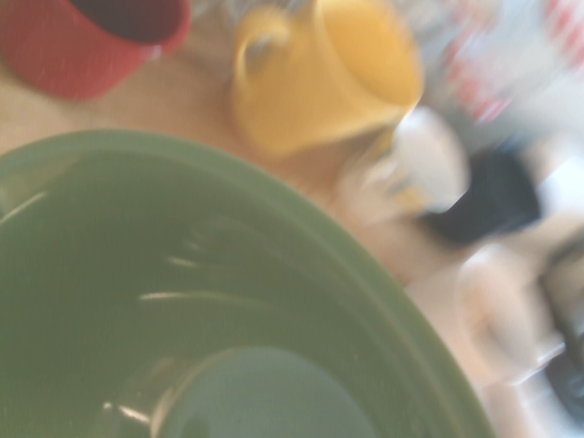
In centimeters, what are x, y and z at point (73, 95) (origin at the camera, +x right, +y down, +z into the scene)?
(-12.5, -7.0, 37.1)

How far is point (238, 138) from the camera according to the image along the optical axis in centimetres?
45.1

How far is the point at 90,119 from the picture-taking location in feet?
1.244

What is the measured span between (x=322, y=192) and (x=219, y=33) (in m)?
0.139

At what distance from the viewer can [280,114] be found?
433 millimetres

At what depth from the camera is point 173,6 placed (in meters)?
0.360

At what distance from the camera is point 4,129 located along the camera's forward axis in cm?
34.5

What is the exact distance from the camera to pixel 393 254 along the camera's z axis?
515mm

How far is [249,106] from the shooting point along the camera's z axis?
0.445 m

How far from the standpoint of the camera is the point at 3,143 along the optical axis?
342mm

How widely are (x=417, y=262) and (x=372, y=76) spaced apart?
6.68 inches

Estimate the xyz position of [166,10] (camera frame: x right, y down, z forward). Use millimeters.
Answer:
(-71, -117, 363)

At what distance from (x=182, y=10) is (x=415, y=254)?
0.920ft

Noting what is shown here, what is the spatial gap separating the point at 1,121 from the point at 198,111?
0.421 ft

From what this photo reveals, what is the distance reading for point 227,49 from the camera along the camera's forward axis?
469 mm

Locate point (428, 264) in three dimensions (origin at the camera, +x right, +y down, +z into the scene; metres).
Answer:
(0.114, 0.038, 0.539)

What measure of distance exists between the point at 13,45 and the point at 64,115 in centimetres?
4.5

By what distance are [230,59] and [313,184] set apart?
11.0cm
